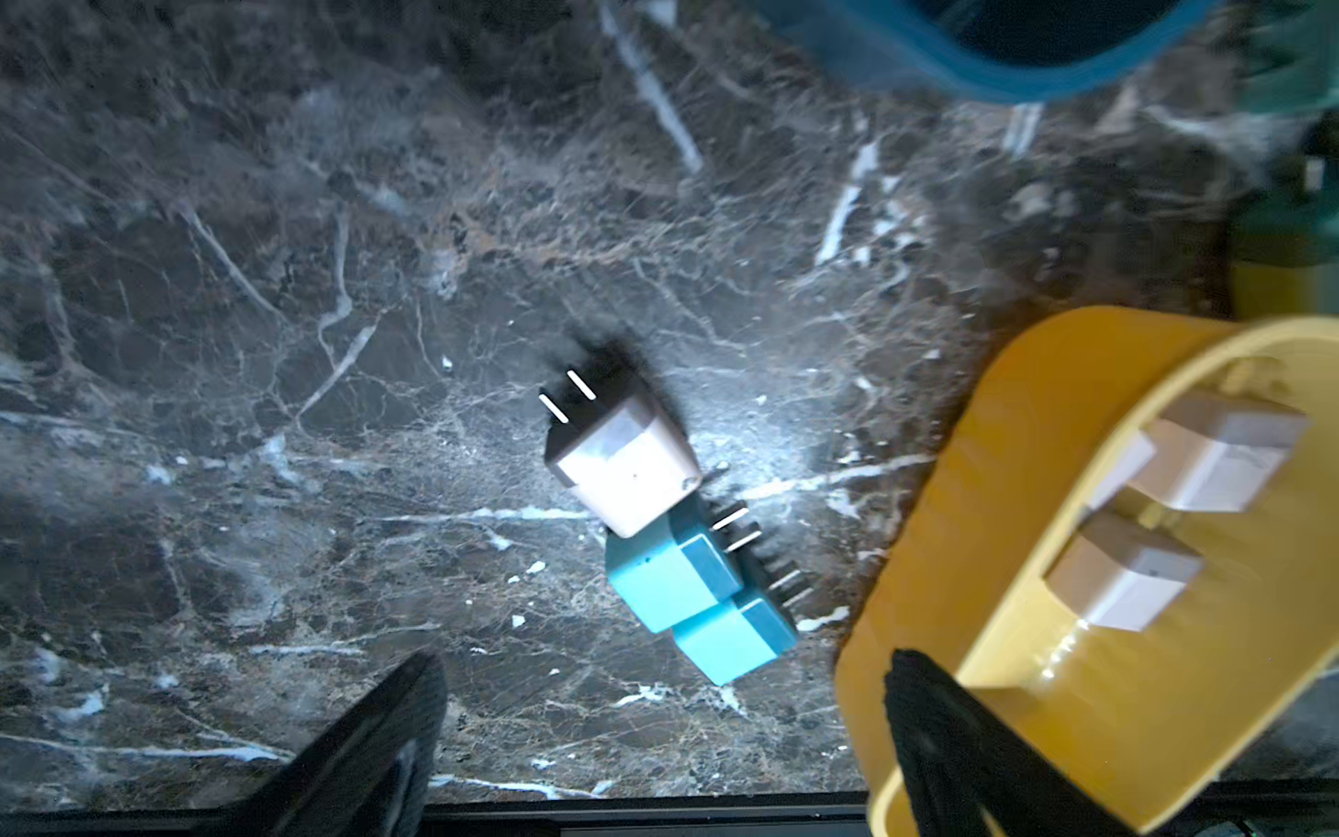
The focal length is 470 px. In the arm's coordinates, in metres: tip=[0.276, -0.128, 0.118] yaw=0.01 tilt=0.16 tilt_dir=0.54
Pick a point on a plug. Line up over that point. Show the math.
Plug: pixel (616, 448)
Going straight down, the gripper lands at: (630, 476)
Error right in the image ≈ -0.004 m
Error up in the image ≈ 0.011 m
Image right, in the arm's axes = (cos(yaw), sin(yaw)) = (cos(0.01), sin(0.01)) = (1.000, 0.010)
Image up, in the arm's axes = (-sin(yaw), cos(yaw)) = (-0.010, 1.000)
Move = error right × image right + error up × image up = -0.004 × (1.000, 0.010) + 0.011 × (-0.010, 1.000) = (-0.004, 0.011) m
Goal = tip + move = (0.276, -0.128) + (-0.004, 0.011) = (0.272, -0.117) m
Distance to move = √((-0.004)² + 0.011²) = 0.012 m
Lined up already (within 0.02 m)? 0.012 < 0.02, so yes
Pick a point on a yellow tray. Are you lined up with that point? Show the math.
Yellow tray: pixel (1141, 710)
Going straight down, the gripper lands at: (630, 476)
Error right in the image ≈ 0.242 m
Error up in the image ≈ -0.130 m
Image right, in the arm's axes = (cos(yaw), sin(yaw)) = (cos(0.01), sin(0.01)) = (1.000, 0.010)
Image up, in the arm's axes = (-sin(yaw), cos(yaw)) = (-0.010, 1.000)
Move = error right × image right + error up × image up = 0.242 × (1.000, 0.010) + (-0.130) × (-0.010, 1.000) = (0.243, -0.128) m
Goal = tip + move = (0.276, -0.128) + (0.243, -0.128) = (0.519, -0.256) m
Distance to move = √(0.243² + (-0.128)²) = 0.275 m
Lined up (within 0.02 m)? 0.275 ≥ 0.02, so no
